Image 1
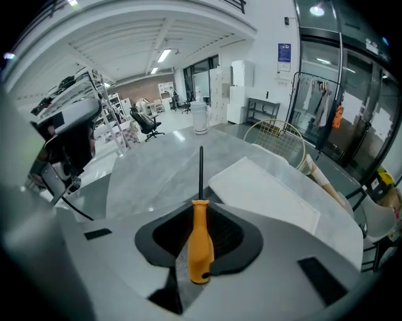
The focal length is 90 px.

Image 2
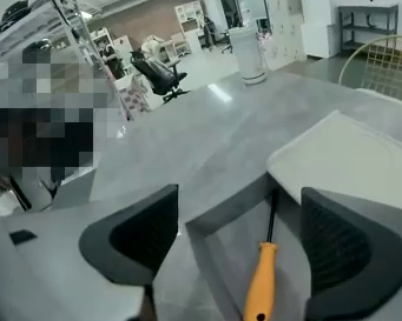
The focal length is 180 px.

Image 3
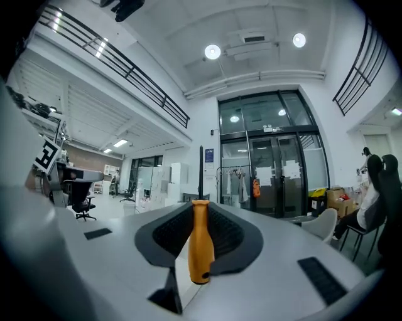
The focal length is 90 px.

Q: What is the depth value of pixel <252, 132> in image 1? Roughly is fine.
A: 7ft
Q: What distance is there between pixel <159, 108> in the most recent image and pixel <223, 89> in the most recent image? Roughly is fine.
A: 10ft
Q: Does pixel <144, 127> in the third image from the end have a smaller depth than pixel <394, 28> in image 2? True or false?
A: false
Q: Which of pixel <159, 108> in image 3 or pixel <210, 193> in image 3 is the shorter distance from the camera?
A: pixel <159, 108> in image 3
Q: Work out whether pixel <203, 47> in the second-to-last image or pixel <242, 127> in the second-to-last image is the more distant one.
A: pixel <203, 47> in the second-to-last image
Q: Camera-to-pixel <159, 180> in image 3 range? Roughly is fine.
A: 10ft
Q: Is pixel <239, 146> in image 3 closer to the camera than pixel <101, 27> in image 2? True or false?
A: true
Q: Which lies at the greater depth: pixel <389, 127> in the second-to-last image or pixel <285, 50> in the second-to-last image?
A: pixel <285, 50> in the second-to-last image
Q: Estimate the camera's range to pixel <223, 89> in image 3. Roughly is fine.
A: 11ft
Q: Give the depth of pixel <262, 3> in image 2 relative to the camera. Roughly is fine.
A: 10ft
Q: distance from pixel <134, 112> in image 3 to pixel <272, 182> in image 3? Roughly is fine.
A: 12ft
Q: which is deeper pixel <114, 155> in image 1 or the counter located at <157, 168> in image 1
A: pixel <114, 155> in image 1
